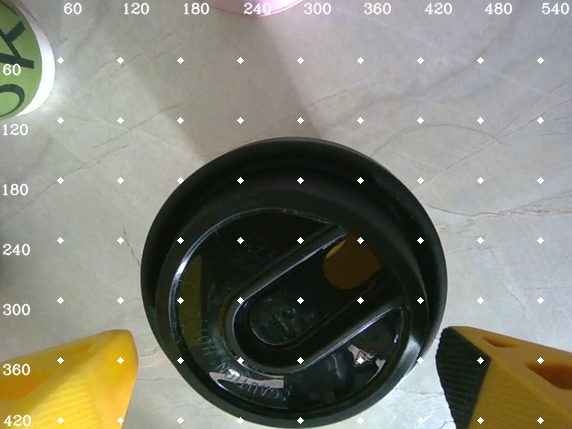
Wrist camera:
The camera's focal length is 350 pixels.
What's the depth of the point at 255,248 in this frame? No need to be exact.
I'd estimate 9 centimeters.

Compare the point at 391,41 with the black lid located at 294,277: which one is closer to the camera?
The black lid located at 294,277 is in front.

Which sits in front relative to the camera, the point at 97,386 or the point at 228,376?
The point at 97,386 is closest.

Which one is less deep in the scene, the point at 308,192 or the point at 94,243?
The point at 308,192 is in front.

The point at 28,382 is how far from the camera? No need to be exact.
Somewhere near 7 centimeters.

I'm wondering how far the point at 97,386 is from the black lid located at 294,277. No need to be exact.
roughly 5 centimeters

